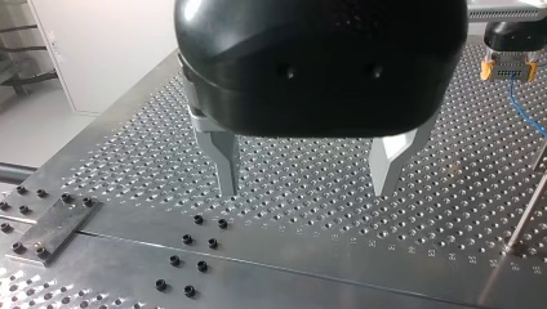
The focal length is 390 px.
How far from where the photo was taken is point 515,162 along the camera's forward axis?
52.1 centimetres

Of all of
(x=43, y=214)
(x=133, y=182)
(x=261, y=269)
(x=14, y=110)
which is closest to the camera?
(x=261, y=269)

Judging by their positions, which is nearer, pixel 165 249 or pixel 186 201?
pixel 165 249

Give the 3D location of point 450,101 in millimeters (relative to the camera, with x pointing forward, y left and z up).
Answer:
(656, -288, 110)

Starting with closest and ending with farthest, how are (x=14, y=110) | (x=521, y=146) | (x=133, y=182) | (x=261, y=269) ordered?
1. (x=261, y=269)
2. (x=133, y=182)
3. (x=521, y=146)
4. (x=14, y=110)

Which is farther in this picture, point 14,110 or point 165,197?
point 14,110

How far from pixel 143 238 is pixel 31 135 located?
6.290 feet

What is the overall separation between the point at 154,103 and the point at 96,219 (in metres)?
0.276

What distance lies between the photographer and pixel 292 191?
490 millimetres

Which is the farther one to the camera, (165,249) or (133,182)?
(133,182)

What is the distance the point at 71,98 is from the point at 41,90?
438 mm

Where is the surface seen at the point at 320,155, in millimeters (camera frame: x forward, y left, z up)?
(547, -60, 16)

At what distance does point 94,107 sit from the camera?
209.1cm

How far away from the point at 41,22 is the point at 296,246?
1.977 metres

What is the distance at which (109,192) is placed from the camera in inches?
19.54

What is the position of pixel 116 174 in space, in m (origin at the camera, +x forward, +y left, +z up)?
(0.526, 0.216, -0.010)

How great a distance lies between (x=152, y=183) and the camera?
20.06 inches

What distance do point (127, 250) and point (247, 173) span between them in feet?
0.577

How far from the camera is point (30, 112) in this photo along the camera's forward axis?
216.9 cm

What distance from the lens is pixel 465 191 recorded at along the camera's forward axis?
482 millimetres

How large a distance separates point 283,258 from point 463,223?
0.680ft

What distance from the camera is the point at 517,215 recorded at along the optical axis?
1.466ft

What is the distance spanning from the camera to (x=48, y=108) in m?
2.199
